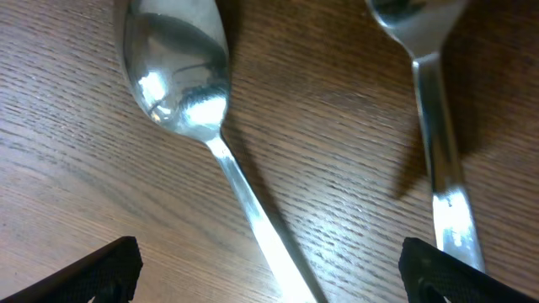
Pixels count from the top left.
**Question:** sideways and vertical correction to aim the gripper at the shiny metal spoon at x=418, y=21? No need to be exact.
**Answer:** 4 cm right / 7 cm up

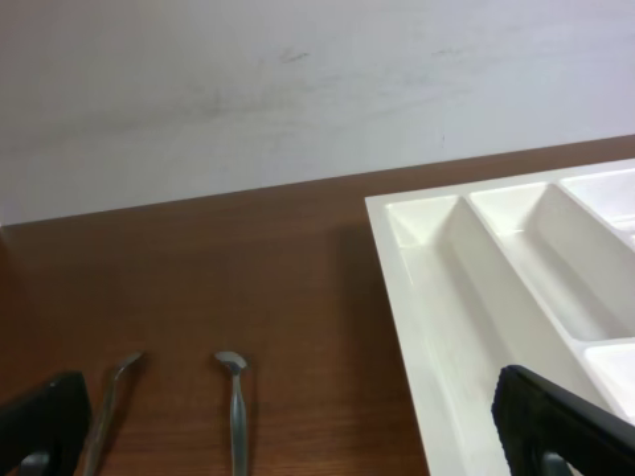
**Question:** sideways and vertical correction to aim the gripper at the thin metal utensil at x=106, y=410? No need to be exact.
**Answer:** 14 cm left / 18 cm down

